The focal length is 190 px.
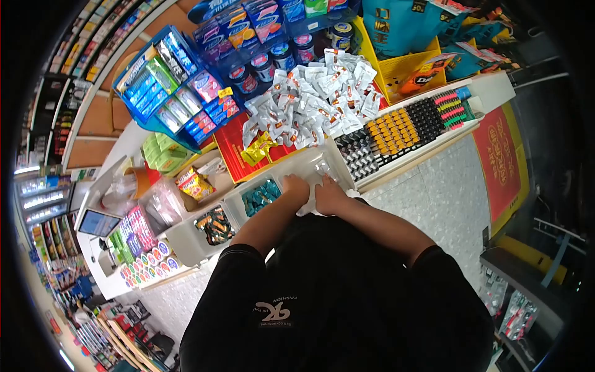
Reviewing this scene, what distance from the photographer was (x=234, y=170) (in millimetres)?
447

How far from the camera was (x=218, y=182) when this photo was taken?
558 millimetres

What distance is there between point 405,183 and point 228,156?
126.3cm

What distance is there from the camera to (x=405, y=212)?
129.8 cm

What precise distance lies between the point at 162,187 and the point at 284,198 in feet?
1.16

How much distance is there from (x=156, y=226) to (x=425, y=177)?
1653mm

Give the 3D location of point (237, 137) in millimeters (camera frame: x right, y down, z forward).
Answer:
(-167, -142, 437)

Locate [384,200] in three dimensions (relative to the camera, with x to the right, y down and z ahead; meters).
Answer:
(0.585, 0.042, 1.311)

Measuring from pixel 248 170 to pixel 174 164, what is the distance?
0.656ft

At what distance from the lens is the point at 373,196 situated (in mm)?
1311

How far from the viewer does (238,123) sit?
0.43 metres

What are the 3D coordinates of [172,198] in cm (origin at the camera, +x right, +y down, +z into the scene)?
(-38.6, 1.3, 45.8)

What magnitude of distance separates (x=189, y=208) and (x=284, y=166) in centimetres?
35.2

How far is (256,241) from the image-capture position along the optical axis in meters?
0.33

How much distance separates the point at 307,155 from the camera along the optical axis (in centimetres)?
66.4

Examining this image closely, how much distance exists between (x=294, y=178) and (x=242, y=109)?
0.862ft

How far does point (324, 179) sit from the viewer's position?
55.9 cm

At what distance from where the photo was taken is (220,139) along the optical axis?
17.36 inches
